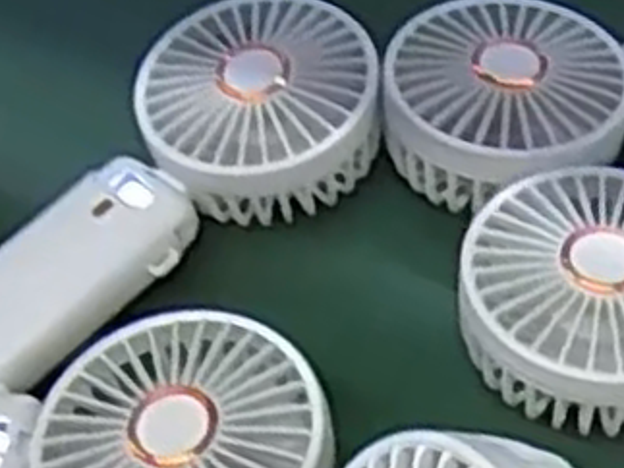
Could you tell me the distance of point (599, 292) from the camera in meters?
0.43

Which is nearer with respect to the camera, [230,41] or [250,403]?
[250,403]

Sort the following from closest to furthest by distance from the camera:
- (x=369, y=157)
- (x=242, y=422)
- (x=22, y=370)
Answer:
1. (x=242, y=422)
2. (x=22, y=370)
3. (x=369, y=157)

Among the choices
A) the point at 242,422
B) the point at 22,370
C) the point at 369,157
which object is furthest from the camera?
the point at 369,157

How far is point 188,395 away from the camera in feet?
1.34

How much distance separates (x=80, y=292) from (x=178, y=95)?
0.274ft

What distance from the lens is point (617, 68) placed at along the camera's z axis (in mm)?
488

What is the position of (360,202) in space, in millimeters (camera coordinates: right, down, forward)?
(18, -12, 506)

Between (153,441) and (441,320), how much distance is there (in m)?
0.11

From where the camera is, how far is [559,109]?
1.554ft

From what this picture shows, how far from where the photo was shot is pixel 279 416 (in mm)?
410

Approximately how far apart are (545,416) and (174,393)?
12.0 cm

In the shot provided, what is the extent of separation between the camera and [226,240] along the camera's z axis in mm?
496

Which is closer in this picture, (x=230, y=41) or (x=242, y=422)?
(x=242, y=422)

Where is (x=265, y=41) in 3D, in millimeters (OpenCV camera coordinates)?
(-17, -71, 506)

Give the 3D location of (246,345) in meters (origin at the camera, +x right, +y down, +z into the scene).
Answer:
(-0.020, 0.034, 0.424)

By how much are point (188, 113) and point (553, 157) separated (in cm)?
13.2

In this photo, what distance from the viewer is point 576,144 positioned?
0.46m

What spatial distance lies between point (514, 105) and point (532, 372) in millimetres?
106

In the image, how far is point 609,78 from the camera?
484mm

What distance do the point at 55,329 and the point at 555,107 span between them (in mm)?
187

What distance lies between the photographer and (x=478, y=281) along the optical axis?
433 mm

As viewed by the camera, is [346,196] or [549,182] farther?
[346,196]
